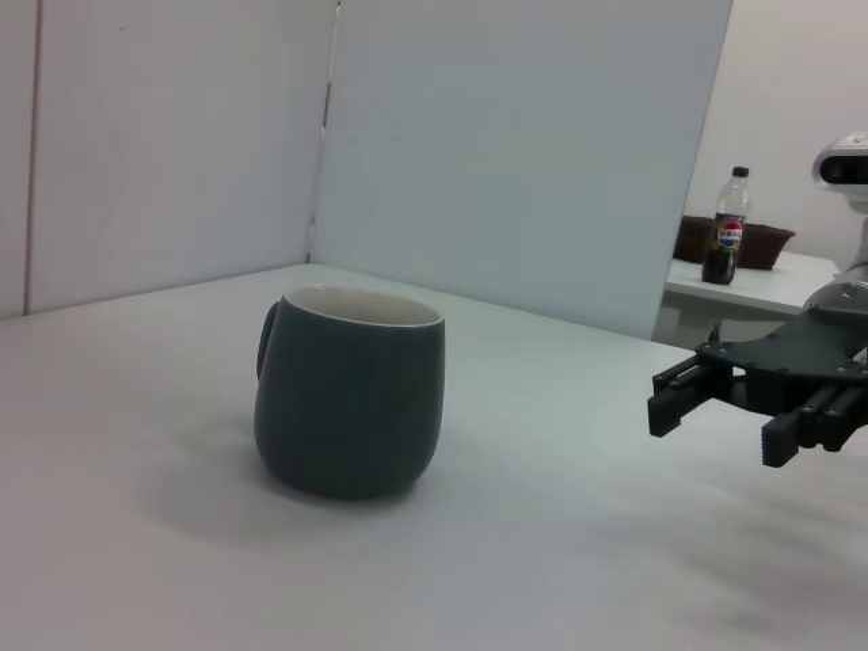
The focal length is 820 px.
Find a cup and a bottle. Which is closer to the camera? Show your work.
Cup: pixel (349, 393), depth: about 37.7 cm
Bottle: pixel (730, 228), depth: about 167.1 cm
Depths: 37.7 < 167.1
Closer to the camera: cup
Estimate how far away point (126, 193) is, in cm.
65.9
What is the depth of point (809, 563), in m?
0.40
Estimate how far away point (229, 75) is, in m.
0.75
